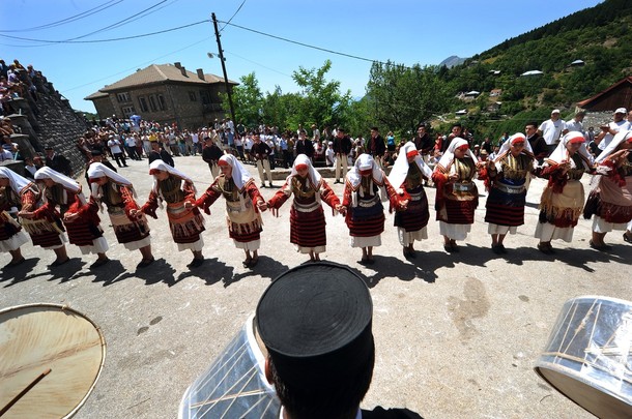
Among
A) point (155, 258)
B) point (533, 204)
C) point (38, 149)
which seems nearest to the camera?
point (155, 258)

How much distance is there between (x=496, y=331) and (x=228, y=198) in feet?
13.4

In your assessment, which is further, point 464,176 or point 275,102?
point 275,102

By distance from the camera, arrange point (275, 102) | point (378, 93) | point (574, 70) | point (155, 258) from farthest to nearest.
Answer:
point (574, 70) > point (275, 102) > point (378, 93) > point (155, 258)

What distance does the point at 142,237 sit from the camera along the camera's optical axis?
5184 millimetres

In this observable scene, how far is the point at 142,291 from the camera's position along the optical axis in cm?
462

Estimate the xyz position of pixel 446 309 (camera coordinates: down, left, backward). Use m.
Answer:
(1.29, -1.66, -3.59)

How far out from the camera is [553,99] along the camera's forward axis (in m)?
51.7

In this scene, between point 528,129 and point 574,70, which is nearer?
point 528,129

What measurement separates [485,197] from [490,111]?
6222cm

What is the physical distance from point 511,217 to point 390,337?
300 centimetres

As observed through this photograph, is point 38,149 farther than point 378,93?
No

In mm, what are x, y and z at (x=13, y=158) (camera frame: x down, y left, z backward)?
(-1650, 9813, -9117)

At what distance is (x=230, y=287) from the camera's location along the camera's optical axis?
14.7 feet

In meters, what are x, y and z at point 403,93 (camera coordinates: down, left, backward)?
(-13.89, -10.48, -33.59)

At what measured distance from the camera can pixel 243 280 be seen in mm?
4633

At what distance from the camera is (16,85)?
43.4ft

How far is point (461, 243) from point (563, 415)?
327cm

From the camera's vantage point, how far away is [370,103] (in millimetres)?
37219

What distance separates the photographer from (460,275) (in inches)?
168

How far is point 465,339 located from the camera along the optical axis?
312 centimetres

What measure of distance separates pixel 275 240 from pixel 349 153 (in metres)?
4.93

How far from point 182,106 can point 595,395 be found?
130 feet
